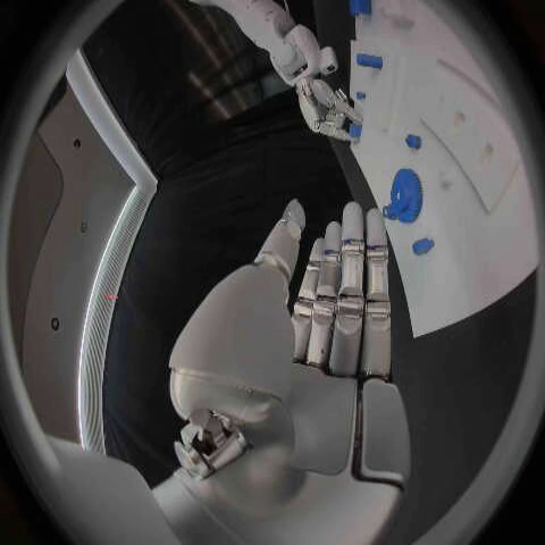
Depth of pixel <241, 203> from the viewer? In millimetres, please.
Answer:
Pixel <241, 203> appears at a camera distance of 923 mm.
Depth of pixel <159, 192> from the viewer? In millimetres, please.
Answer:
Pixel <159, 192> appears at a camera distance of 1191 mm.
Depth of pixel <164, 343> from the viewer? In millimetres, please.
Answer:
Pixel <164, 343> appears at a camera distance of 688 mm.
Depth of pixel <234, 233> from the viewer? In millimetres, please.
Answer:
Pixel <234, 233> appears at a camera distance of 852 mm.
